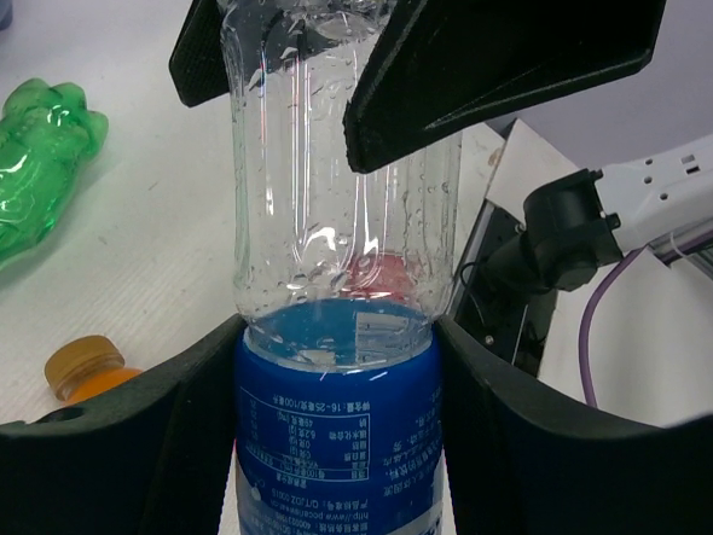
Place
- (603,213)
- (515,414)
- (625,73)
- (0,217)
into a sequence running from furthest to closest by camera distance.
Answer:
(603,213) > (0,217) > (625,73) > (515,414)

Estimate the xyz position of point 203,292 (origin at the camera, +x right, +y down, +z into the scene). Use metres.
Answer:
(-0.118, 0.020, 0.364)

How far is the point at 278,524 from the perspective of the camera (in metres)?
0.11

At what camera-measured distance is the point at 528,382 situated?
91 millimetres

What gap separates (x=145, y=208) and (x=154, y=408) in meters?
0.33

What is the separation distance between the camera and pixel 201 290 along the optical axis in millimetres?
365

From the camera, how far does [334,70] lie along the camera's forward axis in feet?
0.34

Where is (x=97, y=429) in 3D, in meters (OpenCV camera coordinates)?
(-0.036, 0.023, 0.066)

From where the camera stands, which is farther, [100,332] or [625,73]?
[100,332]

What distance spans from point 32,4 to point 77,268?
0.26 metres

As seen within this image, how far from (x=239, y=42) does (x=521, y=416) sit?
0.10 m

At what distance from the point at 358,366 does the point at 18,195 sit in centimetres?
28.4

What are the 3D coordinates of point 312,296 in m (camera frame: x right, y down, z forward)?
(-0.011, 0.007, 0.115)

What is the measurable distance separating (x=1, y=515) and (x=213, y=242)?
1.151 ft

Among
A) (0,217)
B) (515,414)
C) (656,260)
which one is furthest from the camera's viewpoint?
(656,260)

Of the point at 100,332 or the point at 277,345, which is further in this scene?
the point at 100,332

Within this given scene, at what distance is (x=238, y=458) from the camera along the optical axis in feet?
0.39

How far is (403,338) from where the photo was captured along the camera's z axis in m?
0.11

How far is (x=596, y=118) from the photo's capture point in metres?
0.65

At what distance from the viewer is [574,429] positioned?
6.2 cm

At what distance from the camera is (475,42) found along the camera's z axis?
3.65 inches

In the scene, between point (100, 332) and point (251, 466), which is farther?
point (100, 332)

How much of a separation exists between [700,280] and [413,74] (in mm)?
844
